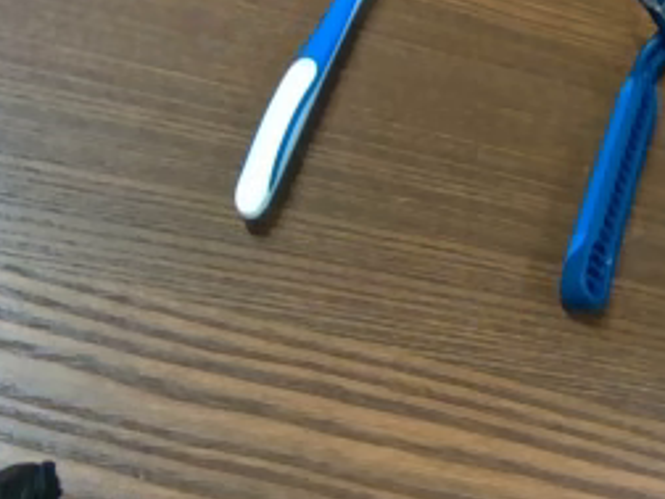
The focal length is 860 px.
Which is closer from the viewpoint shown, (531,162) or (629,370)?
(629,370)

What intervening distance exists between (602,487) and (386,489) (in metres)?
0.053

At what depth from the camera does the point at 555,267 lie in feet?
0.753

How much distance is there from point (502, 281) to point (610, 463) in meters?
0.054

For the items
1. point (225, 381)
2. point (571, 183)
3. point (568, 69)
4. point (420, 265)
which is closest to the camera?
point (225, 381)

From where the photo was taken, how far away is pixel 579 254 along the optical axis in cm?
22.0

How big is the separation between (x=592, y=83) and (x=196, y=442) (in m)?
0.161

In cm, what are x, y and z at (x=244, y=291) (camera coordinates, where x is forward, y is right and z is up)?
(21.3, -2.0, -1.0)

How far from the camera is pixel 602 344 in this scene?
0.724 feet

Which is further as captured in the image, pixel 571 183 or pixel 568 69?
pixel 568 69

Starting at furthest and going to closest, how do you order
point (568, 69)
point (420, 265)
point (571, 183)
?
point (568, 69) → point (571, 183) → point (420, 265)

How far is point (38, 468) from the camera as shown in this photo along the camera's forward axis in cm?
10.0

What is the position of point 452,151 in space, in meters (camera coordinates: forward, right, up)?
(0.242, 0.035, 0.028)

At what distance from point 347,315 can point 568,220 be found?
0.071m

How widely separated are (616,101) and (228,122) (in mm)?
120

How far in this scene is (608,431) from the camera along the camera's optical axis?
8.26 inches

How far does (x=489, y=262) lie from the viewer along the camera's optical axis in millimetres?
227

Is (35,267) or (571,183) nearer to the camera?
(35,267)

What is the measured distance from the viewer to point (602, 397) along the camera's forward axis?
214 millimetres

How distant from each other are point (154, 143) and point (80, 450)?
0.078 metres

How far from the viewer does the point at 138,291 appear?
20.9cm

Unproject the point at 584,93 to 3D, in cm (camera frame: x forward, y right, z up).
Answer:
(26.1, 8.0, 4.9)

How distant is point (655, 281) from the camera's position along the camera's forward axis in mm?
232
